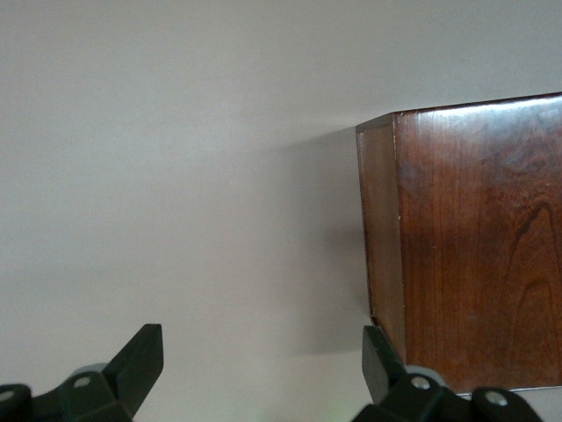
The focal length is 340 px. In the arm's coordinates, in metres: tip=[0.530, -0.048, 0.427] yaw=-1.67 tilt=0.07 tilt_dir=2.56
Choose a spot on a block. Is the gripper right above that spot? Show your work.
Block: at (461, 180)
Where the gripper would land: (285, 214)
Gap right in the image ≈ 0.197 m
Gap up in the image ≈ 0.064 m
Image right, in the arm's axes = (cos(yaw), sin(yaw)) = (cos(-1.67), sin(-1.67)) = (-0.099, -0.995)
Image up, in the arm's axes = (-sin(yaw), cos(yaw)) = (0.995, -0.099)
Move = gap right × image right + gap up × image up = 0.197 × (-0.099, -0.995) + 0.064 × (0.995, -0.099) = (0.044, -0.202) m
New position = tip + move = (0.530, -0.048) + (0.044, -0.202) = (0.574, -0.250) m
Length of the move = √(0.044² + (-0.202)²) = 0.207 m
Lined up (within 0.02 m)? 0.207 ≥ 0.02, so no
